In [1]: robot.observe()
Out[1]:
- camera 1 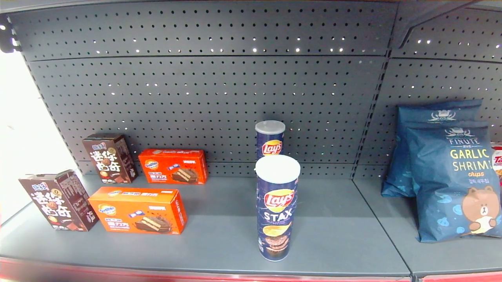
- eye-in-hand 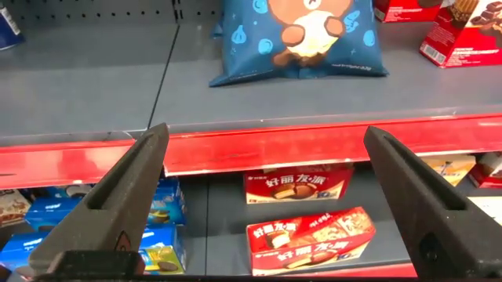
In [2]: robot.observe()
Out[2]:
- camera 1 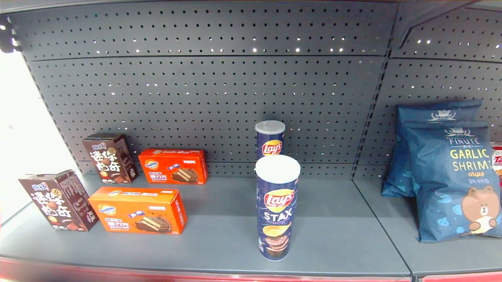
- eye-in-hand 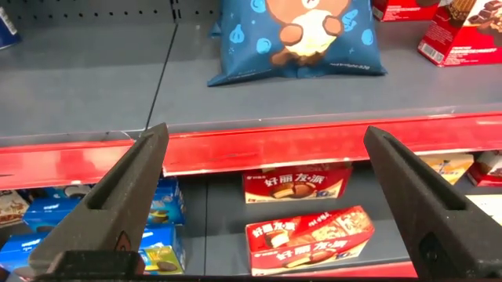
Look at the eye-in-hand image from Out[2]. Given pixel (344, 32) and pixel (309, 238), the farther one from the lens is pixel (309, 238).
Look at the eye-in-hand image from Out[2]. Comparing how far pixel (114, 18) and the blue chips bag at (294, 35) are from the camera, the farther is pixel (114, 18).
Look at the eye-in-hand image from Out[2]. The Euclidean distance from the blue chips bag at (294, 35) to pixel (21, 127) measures 290 mm.
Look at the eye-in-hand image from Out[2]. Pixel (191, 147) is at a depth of 249 mm.
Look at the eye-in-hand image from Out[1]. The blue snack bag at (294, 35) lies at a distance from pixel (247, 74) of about 65 mm.
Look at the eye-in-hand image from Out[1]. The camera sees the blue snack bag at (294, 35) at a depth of 279 mm.
